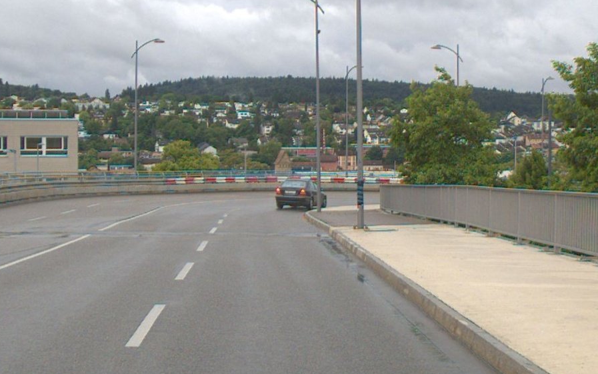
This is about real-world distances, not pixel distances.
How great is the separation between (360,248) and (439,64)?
19.5 m

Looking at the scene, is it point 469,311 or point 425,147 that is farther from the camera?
point 425,147

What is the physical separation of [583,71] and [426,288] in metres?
18.4

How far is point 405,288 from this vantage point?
14.2 metres

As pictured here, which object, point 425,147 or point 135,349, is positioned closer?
point 135,349

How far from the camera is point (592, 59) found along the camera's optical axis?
29.6 metres

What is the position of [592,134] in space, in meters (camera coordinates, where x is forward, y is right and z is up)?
(29.48, 7.99, 1.37)

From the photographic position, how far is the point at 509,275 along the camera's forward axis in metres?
14.0

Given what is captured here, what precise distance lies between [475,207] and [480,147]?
1414 cm

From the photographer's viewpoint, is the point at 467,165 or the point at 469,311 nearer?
the point at 469,311

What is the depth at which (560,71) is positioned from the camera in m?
30.3

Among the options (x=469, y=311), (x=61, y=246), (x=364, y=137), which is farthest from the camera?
(x=364, y=137)

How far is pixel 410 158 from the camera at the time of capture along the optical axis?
128 feet

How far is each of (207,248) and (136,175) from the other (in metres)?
41.2

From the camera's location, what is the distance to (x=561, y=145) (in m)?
30.4

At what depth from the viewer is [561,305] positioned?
10.9m

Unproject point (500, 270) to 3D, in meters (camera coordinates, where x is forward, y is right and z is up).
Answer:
(14.63, 2.72, -1.07)

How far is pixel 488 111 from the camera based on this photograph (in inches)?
1554

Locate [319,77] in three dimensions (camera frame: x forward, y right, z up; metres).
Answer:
(43.24, 0.81, 4.22)

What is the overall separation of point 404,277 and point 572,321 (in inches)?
187

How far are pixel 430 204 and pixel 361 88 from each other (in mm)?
5734

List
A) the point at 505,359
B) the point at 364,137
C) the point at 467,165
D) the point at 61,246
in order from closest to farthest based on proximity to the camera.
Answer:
the point at 505,359, the point at 61,246, the point at 364,137, the point at 467,165

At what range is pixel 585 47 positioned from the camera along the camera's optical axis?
96.6 ft
